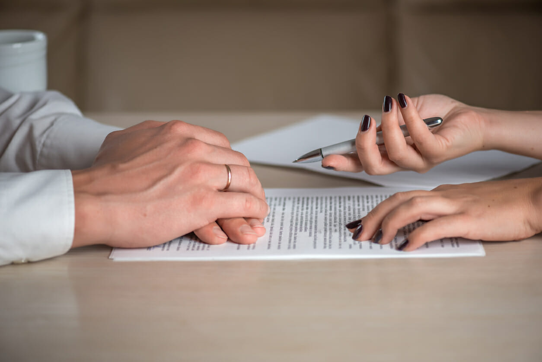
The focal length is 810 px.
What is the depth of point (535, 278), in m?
0.567
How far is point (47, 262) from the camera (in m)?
0.608
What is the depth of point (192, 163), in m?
0.635
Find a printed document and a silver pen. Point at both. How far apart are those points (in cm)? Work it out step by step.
Printed document: at (307, 233), depth ≈ 63.5 cm
Silver pen: at (351, 144), depth ≈ 71.2 cm
Gap in the image plane ≈ 8.5 cm
Depth gap = 71.2 - 63.5 = 7.7 cm
Straight-line distance = √(gap in the image plane² + depth gap²) = √(8.5² + 7.7²) = 11.5 cm
